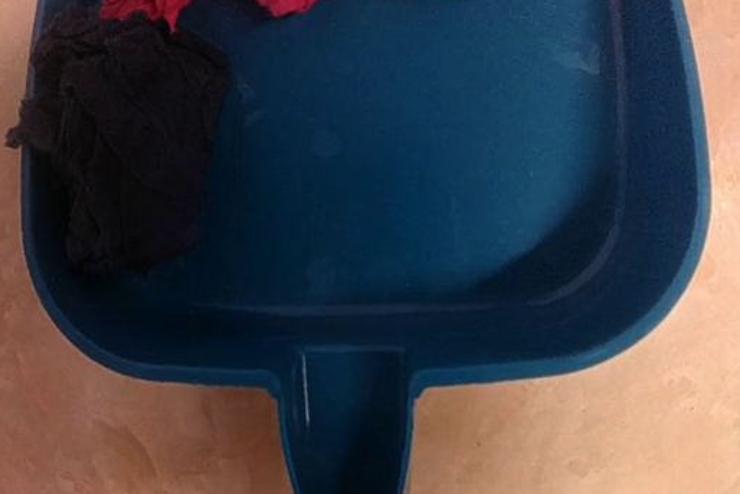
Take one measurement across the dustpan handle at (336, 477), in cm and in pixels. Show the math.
True span: about 1.8 cm
Opposite edges: (291, 477), (406, 477)
Apparent span = 406 - 291 = 115 px
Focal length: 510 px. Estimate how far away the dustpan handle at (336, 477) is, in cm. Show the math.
Depth = focal length * true span / apparent span = 510 * 1.8 / 115 = 8.0 cm
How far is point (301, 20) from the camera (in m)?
0.090
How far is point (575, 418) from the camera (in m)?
0.103
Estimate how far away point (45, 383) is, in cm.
11.6
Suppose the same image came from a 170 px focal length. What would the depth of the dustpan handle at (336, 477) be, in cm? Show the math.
Depth = focal length * true span / apparent span = 170 * 1.8 / 115 = 2.7 cm
